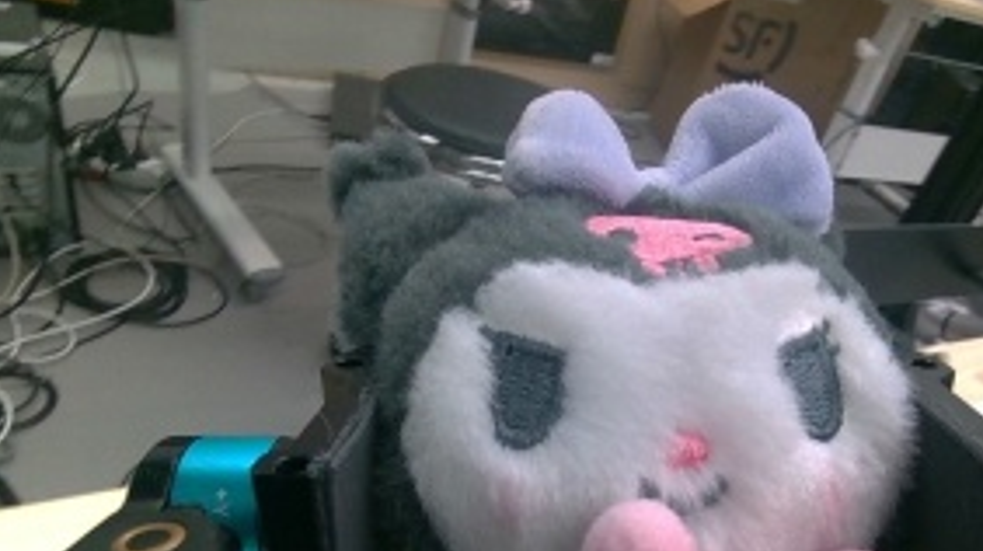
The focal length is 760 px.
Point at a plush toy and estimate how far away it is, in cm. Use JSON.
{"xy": [646, 413], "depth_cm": 8.2}
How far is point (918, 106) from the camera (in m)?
2.110
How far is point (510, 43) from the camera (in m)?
2.372
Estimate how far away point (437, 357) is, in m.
0.088
